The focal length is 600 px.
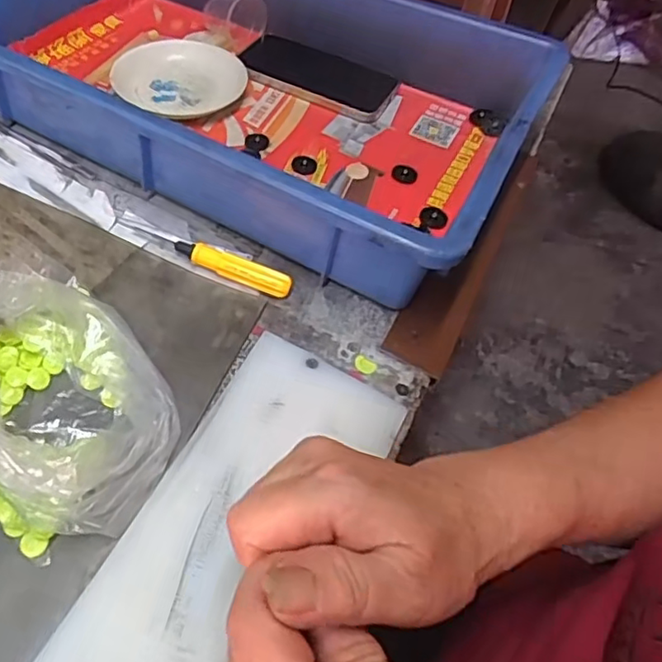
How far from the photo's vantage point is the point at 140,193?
42.1cm

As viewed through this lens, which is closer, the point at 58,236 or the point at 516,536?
the point at 516,536

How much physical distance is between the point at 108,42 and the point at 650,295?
118.4cm

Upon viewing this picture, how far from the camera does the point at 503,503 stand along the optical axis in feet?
0.864

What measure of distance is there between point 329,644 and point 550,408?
3.328 ft

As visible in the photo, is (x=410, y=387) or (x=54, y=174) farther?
(x=54, y=174)

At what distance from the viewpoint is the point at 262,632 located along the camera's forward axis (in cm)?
18.9

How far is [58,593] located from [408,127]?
431 mm

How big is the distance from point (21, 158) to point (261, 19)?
0.273 metres

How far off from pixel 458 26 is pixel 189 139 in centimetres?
28.0

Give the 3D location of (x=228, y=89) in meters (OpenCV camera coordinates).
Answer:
(-0.091, -0.212, 0.492)

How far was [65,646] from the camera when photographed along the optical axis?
25.4 cm

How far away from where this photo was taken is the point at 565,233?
1.434 m

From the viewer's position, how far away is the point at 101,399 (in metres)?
0.321

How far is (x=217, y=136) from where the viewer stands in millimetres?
477

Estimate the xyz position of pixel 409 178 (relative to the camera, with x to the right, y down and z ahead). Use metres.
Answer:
(0.056, -0.122, 0.477)

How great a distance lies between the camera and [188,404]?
334 mm

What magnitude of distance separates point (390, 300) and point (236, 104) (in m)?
0.229

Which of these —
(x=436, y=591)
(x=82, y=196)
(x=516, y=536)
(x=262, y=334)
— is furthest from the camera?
(x=82, y=196)

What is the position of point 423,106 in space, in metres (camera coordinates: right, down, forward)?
(0.077, -0.203, 0.537)

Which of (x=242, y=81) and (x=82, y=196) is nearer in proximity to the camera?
(x=82, y=196)

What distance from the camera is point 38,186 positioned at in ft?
1.328

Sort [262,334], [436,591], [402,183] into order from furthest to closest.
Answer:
[402,183] → [262,334] → [436,591]
